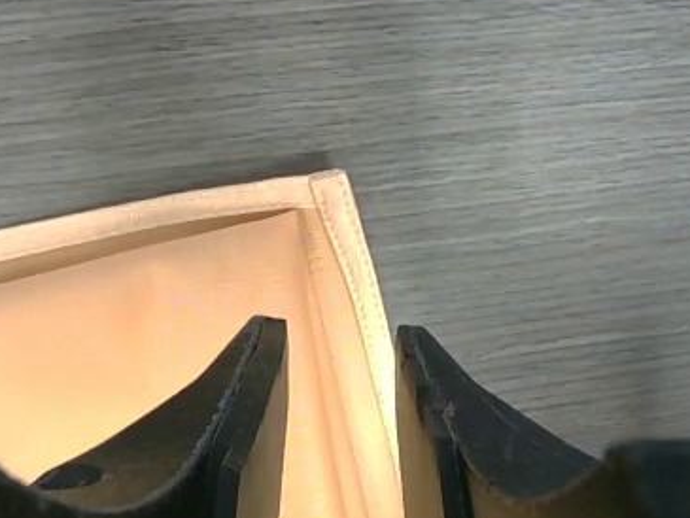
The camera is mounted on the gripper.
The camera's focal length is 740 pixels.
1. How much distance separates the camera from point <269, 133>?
Around 184 mm.
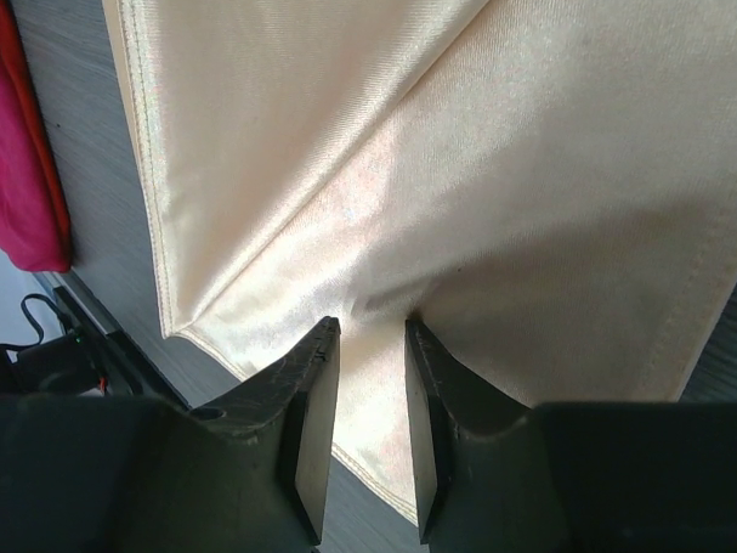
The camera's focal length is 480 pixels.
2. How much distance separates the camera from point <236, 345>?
Around 250 mm.
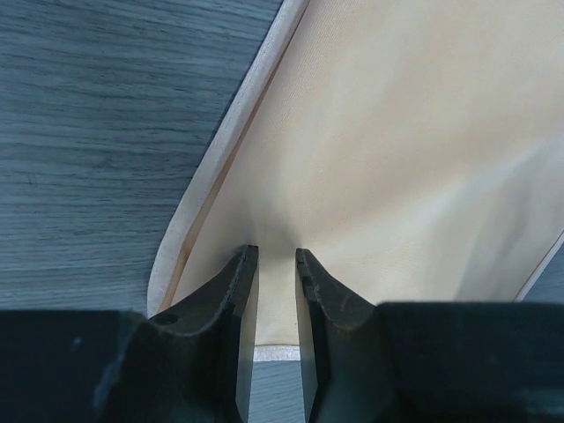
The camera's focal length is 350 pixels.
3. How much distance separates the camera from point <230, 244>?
Around 149 mm.
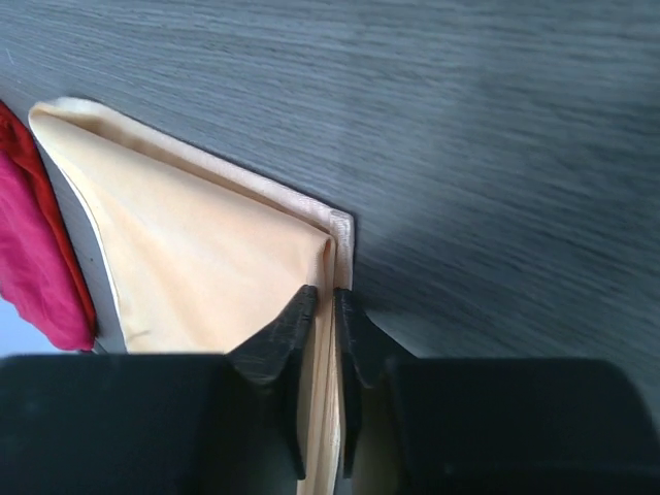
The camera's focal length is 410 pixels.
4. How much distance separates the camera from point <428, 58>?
Around 97 mm.
